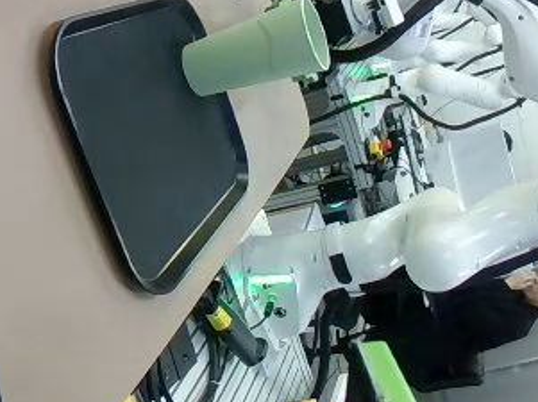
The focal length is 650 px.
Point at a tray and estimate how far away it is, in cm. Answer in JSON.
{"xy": [159, 149], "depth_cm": 65.6}
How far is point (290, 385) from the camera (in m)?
1.208
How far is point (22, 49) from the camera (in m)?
0.500
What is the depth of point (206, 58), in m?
0.731
